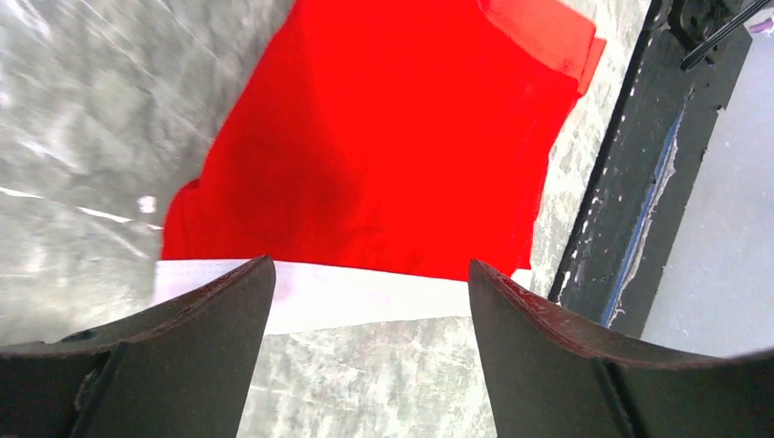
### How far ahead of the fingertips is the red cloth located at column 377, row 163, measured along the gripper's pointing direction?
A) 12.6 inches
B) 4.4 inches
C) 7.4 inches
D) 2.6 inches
D

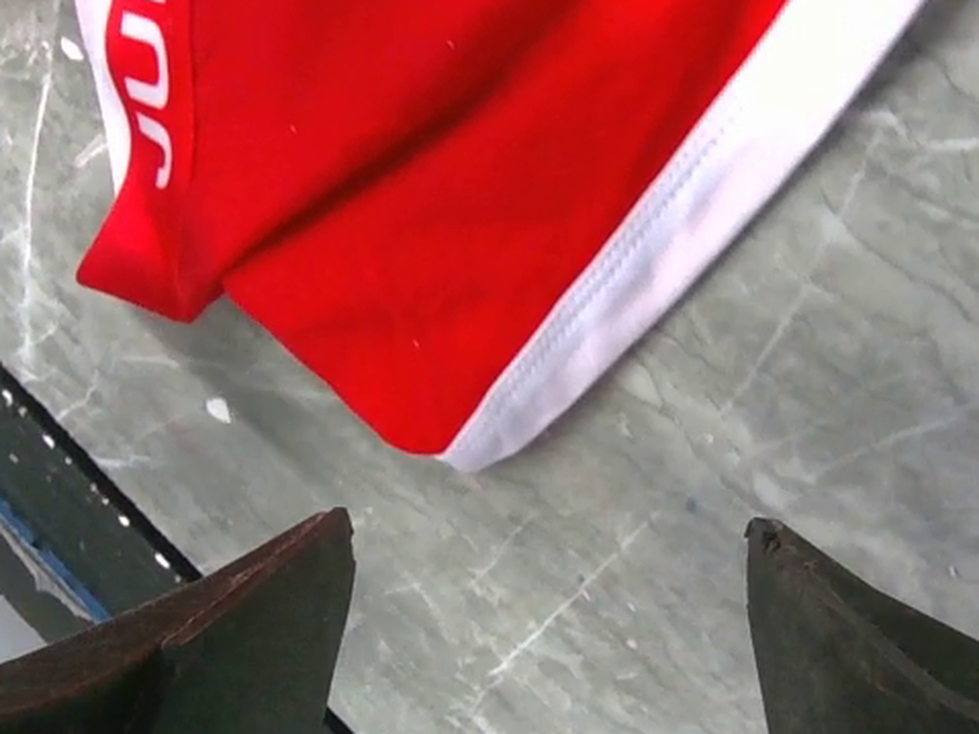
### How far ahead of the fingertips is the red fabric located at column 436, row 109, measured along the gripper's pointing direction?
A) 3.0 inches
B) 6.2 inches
A

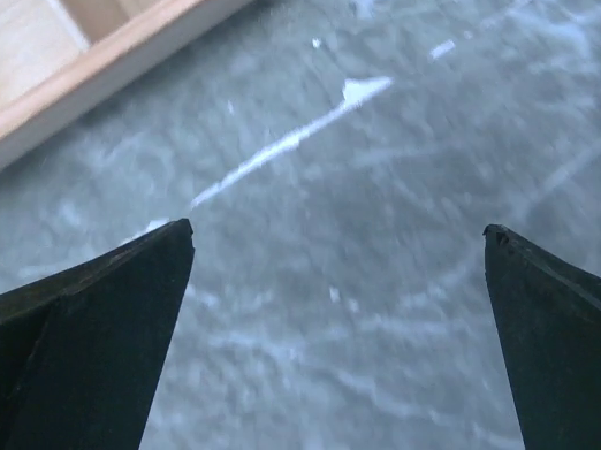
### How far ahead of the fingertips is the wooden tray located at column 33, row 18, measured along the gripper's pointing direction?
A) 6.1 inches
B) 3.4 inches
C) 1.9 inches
B

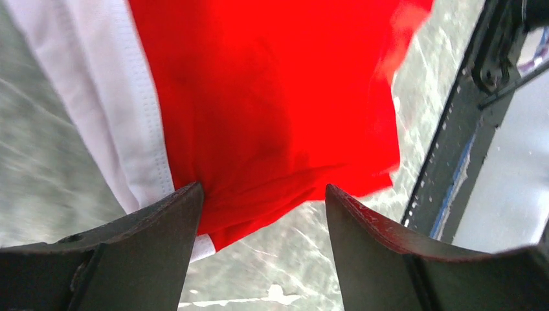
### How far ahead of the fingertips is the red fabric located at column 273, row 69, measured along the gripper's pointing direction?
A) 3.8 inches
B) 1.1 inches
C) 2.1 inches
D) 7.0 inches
C

